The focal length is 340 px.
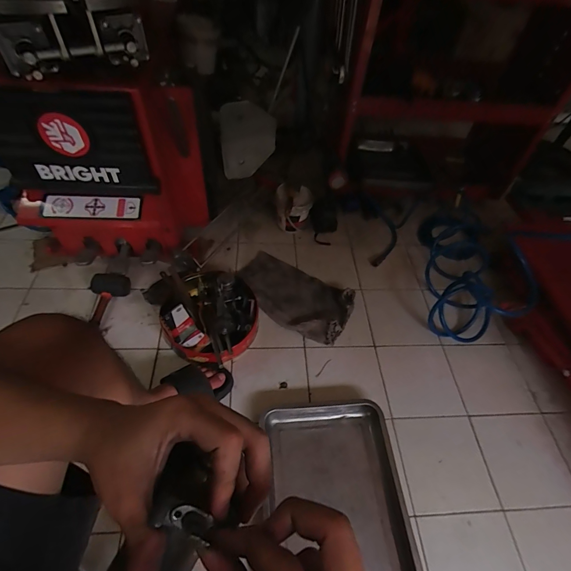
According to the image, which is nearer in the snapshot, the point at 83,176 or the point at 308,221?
the point at 83,176

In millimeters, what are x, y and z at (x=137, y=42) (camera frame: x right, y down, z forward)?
(-275, -454, 631)

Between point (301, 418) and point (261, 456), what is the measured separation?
2.005 ft

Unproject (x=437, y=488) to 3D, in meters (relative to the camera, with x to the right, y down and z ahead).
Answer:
(0.336, 0.451, 0.750)

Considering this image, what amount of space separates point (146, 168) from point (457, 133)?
4.407ft

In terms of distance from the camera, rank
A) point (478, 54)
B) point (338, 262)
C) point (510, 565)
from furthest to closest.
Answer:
point (478, 54) > point (338, 262) > point (510, 565)

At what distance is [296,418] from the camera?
0.797 metres

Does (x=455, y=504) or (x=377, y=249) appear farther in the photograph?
(x=377, y=249)

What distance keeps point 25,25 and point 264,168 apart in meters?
0.727

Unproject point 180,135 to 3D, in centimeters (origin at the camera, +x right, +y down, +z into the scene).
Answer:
(-26.6, -37.8, 85.2)

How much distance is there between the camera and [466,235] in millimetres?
1124

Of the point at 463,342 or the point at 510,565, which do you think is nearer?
the point at 510,565

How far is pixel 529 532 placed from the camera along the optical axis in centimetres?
70.5

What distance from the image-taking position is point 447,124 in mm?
1479

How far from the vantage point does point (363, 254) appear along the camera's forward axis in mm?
1117

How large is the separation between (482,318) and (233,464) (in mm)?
954

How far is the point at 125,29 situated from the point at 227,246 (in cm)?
60.9

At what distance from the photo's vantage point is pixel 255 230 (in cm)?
118.2

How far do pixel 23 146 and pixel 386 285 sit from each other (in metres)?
0.999

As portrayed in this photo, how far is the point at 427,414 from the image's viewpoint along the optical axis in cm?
84.3

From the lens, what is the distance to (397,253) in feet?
3.818

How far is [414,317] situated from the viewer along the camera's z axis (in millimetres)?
1022

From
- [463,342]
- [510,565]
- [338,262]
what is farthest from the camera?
[338,262]
